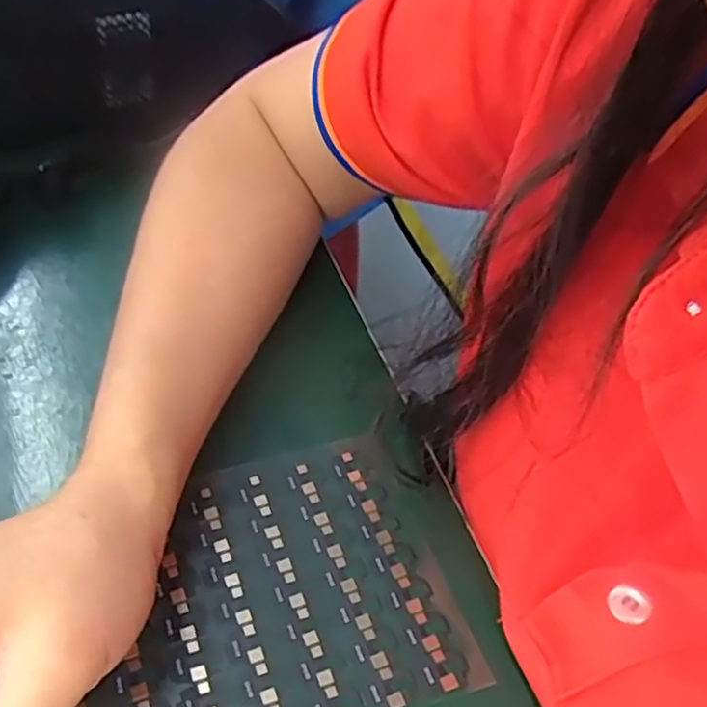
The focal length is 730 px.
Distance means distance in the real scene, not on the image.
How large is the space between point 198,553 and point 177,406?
5.9cm

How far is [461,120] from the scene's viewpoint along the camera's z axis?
27.7 centimetres

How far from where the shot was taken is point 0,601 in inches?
7.13

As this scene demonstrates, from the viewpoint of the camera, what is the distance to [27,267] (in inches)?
14.07

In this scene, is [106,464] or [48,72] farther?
[48,72]

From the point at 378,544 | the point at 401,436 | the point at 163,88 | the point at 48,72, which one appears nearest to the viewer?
the point at 378,544

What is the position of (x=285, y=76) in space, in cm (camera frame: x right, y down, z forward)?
(-3.3, -12.7, 35.0)

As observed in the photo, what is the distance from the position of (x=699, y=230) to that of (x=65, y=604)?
0.186m

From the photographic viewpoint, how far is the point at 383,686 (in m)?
0.248

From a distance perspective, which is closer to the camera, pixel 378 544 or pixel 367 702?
pixel 367 702

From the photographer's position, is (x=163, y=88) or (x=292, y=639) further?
(x=163, y=88)

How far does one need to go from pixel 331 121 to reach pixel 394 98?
0.034 meters

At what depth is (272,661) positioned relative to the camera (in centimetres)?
24.9

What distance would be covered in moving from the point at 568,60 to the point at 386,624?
0.196 meters

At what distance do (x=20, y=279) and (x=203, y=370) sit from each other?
131 millimetres

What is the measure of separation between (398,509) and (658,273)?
148 millimetres

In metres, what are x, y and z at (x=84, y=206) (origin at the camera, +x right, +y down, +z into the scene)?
(-0.148, -0.080, 0.396)

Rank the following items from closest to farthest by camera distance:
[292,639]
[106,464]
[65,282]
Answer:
[106,464] < [292,639] < [65,282]

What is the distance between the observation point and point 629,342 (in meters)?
0.186

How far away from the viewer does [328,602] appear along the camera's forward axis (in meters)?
0.266

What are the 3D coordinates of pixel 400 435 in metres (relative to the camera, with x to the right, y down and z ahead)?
(0.020, 0.036, 0.318)

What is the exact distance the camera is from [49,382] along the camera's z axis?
313 millimetres

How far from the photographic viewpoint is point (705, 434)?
18.6 centimetres
